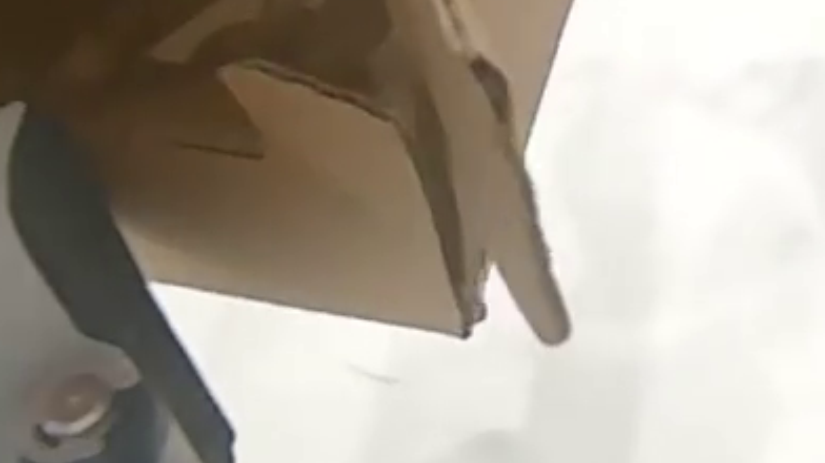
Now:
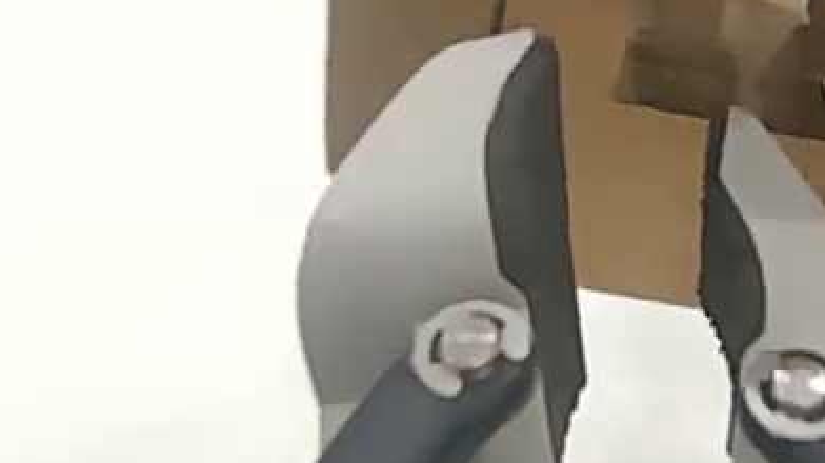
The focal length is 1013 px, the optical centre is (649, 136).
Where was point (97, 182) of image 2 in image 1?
out of view
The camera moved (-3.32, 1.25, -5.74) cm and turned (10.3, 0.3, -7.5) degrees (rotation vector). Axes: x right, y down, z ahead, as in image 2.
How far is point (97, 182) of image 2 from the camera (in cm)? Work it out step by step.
In image 1: out of view, so can't triangulate
Depth by eye ~ 45.7 cm
